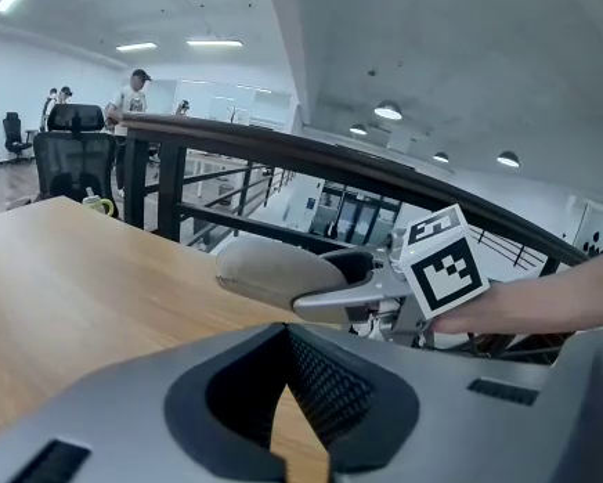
Prompt: Straight-line distance, the case at (274, 269) to pixel (316, 319) in mm? Leave out the unit.
Response: 68

Prompt: how far is it pixel (329, 287) to pixel (306, 186)
Use mm. Leave out the unit.
Response: 6798

Prompt: Find out if the case at (274, 269) is farther than 90 millimetres from the camera
Yes or no?
Response: yes

Prompt: Report the depth value at pixel (316, 319). Use mm. Leave out the unit.
Response: 213

Prompt: Give an estimate of the distance between pixel (468, 96) and pixel (392, 287). Use mm. Leave out the unit.
Response: 5910

Prompt: Measure pixel (433, 191) to pixel (103, 173), straight line. Use mm. Leave out the unit.
Response: 1609

